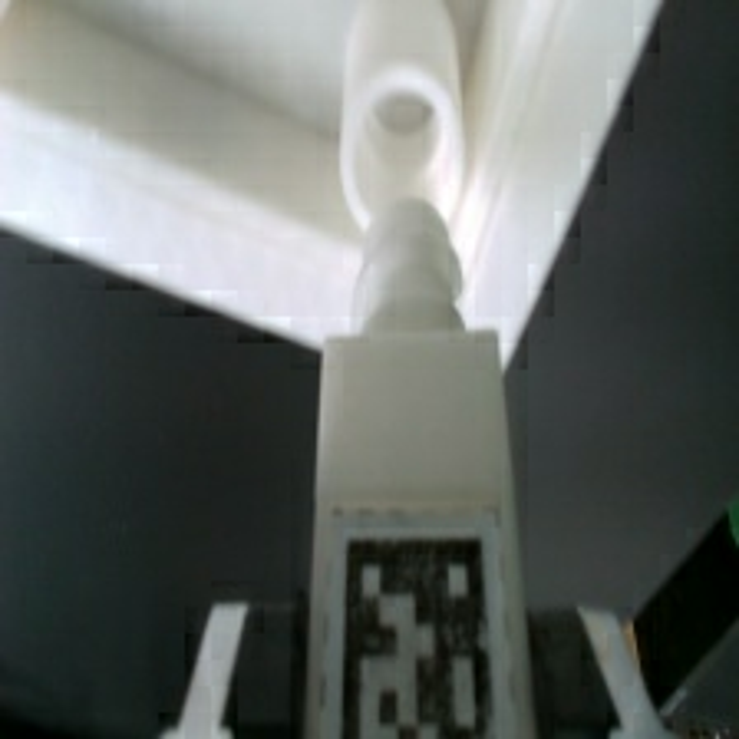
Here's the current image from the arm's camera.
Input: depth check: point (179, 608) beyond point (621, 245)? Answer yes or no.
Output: yes
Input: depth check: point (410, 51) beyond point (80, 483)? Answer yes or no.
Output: no
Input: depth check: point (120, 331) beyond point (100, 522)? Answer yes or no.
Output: no
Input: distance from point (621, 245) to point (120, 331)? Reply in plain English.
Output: Best guess: 18.9cm.
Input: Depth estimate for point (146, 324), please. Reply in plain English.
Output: Approximately 20.5cm.
